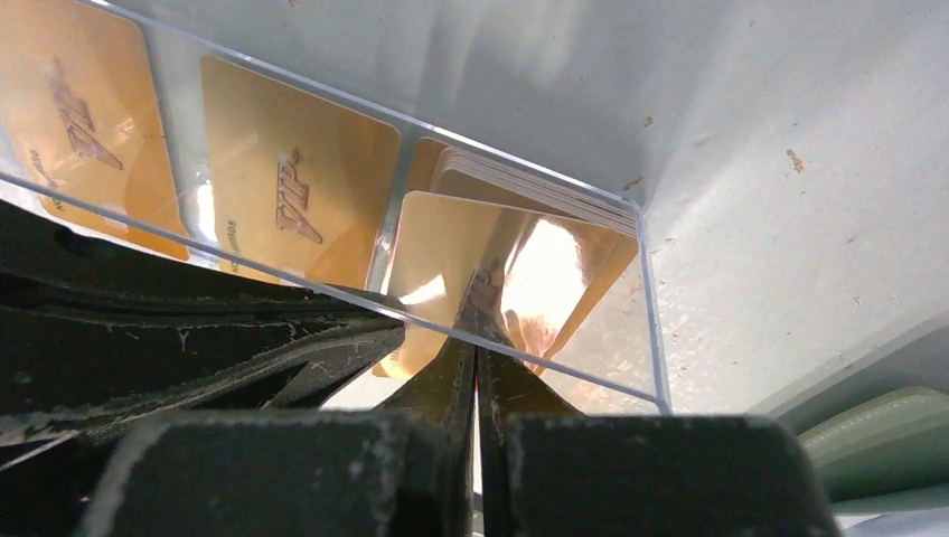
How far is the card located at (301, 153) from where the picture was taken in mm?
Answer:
134 mm, roughly.
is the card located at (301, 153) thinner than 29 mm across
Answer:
no
